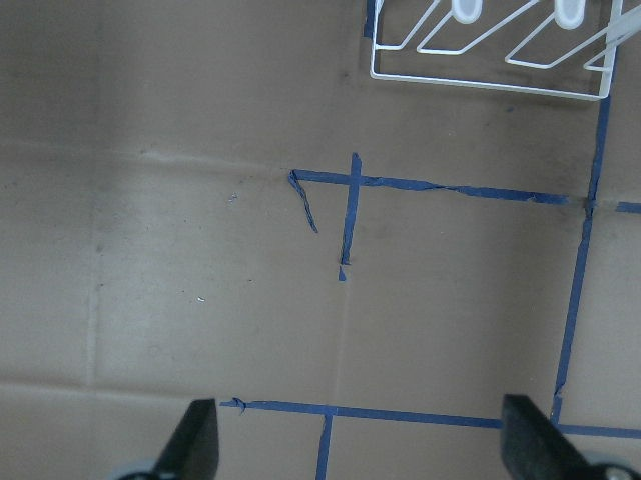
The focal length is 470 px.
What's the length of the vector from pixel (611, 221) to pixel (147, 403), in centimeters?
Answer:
50.9 cm
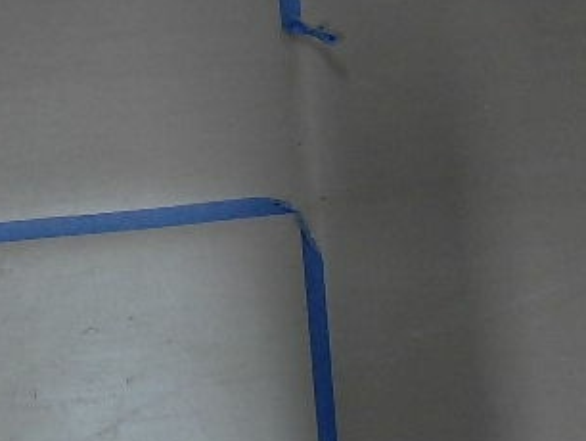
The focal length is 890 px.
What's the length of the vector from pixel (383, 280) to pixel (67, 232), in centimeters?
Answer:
16.4 cm
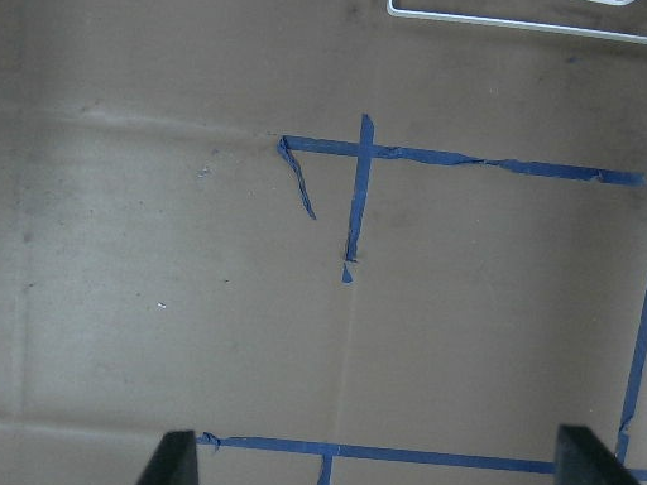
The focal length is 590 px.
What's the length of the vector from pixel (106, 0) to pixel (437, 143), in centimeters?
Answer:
26.0 cm
